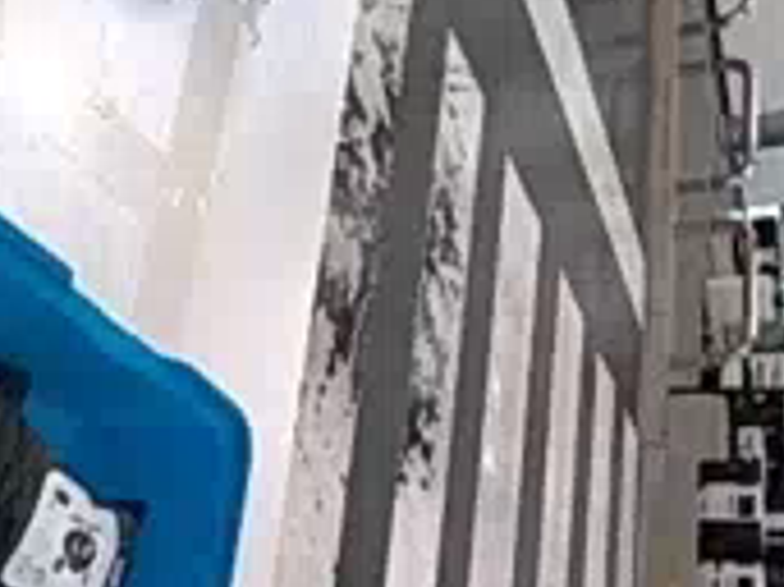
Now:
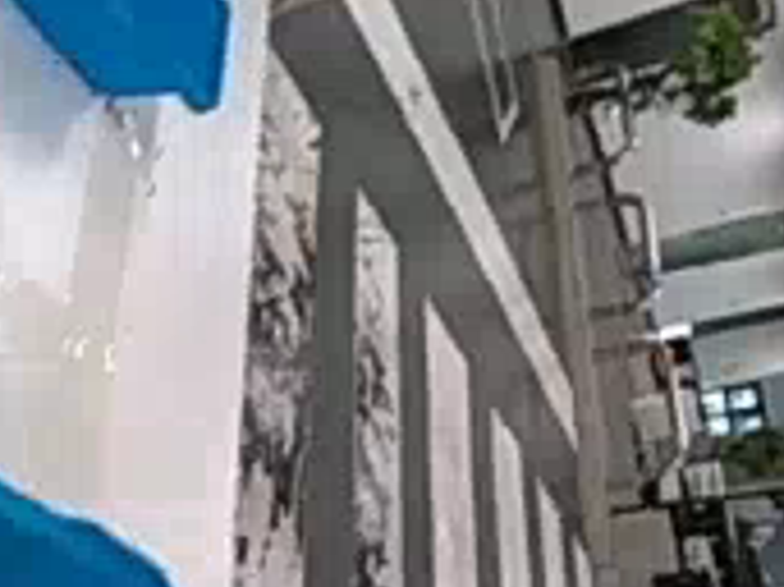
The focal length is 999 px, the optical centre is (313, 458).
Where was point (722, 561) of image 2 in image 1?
[774, 454]
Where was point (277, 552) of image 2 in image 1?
[332, 398]
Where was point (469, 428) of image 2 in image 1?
[535, 292]
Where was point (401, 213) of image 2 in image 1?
[491, 61]
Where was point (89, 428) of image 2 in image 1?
[180, 273]
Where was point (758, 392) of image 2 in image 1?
out of view
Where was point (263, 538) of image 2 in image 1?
[320, 383]
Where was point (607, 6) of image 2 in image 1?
out of view
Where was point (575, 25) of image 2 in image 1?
out of view
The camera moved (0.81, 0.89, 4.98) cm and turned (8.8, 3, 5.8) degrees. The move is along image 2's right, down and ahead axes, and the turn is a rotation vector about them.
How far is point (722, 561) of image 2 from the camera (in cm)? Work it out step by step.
In image 1: (774, 454)
Lens distortion: small
Corrected for the turn = (774, 454) rotated by (-8.8, -3, -5.8) degrees = (720, 563)
Disparity in x = 720 - 722 = -2 px, too small to triangulate
Depth by eye ≈ 973.1 cm
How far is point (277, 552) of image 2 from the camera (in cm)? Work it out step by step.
In image 1: (332, 398)
Lens distortion: small
Corrected for the turn = (332, 398) rotated by (-8.8, -3, -5.8) degrees = (281, 553)
Disparity in x = 281 - 277 = 4 px, too small to triangulate
Depth by eye ≈ 248.8 cm
